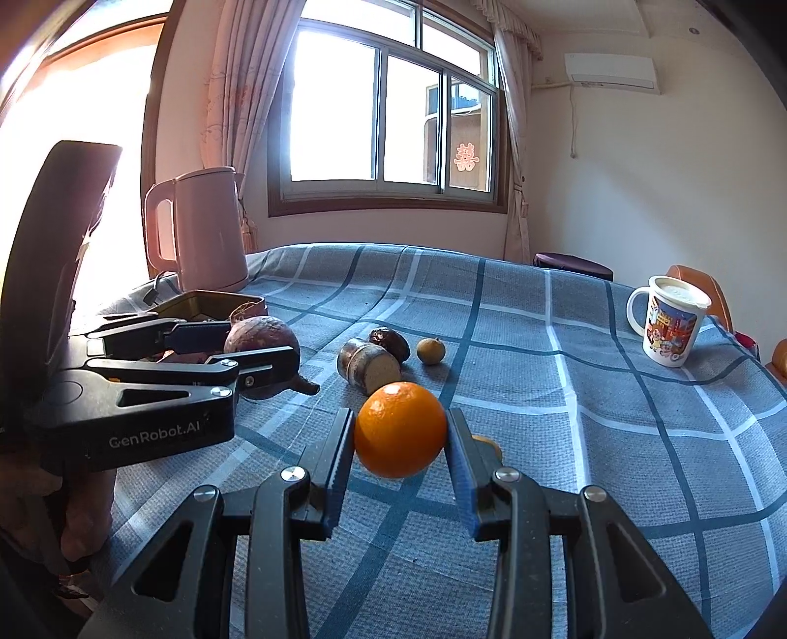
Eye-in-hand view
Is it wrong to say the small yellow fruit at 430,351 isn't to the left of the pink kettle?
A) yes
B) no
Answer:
B
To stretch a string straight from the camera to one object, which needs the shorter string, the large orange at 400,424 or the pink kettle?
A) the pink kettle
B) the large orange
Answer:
B
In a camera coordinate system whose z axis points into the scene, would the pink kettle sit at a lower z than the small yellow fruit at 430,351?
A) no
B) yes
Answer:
A
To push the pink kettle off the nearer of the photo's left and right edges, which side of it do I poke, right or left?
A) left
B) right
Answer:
B
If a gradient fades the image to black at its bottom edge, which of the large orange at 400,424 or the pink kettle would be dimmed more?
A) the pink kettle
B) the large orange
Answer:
B
